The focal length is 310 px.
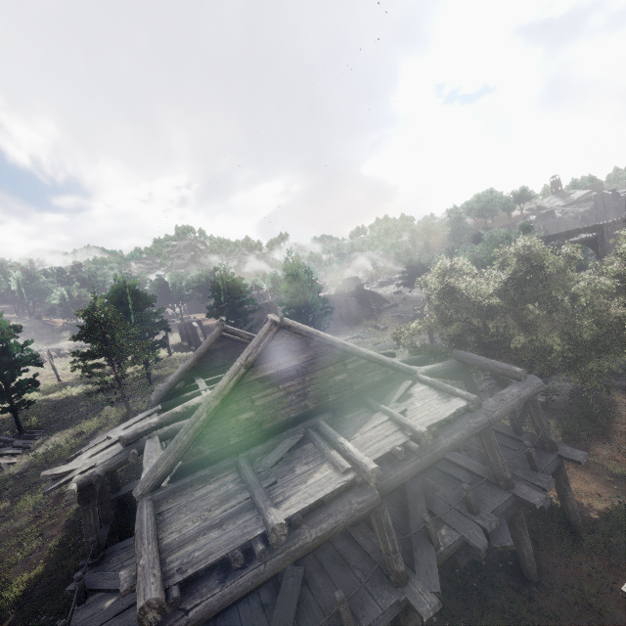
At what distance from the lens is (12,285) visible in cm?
7144

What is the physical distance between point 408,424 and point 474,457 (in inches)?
162

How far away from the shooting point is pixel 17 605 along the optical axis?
36.7 feet

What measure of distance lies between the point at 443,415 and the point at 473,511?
2.52 meters

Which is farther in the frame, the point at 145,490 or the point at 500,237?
the point at 500,237

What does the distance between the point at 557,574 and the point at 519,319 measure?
313 inches

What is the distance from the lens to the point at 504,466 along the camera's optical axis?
8.78 meters

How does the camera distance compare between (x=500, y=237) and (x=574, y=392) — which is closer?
(x=574, y=392)

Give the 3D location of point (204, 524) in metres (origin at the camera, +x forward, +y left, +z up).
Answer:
(6.30, 2.18, -4.27)

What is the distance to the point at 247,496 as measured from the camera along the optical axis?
6.78 m

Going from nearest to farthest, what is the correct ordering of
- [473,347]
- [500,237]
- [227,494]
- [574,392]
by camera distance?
[227,494], [473,347], [574,392], [500,237]

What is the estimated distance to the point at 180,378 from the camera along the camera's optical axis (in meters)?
16.0

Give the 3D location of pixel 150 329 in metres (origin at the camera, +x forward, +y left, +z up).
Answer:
(33.03, 17.19, -1.70)

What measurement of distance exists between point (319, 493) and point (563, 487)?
867cm

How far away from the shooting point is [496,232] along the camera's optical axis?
105 feet

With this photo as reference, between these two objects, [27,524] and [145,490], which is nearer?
[145,490]

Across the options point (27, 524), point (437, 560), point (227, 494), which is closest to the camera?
point (227, 494)

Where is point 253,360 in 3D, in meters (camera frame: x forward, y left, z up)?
(8.32, 1.57, -1.26)

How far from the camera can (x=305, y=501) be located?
647 cm

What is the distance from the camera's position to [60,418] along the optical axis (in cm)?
2708

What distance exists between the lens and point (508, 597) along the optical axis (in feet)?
28.2

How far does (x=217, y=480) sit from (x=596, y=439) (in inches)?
663

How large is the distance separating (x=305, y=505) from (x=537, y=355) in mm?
11859
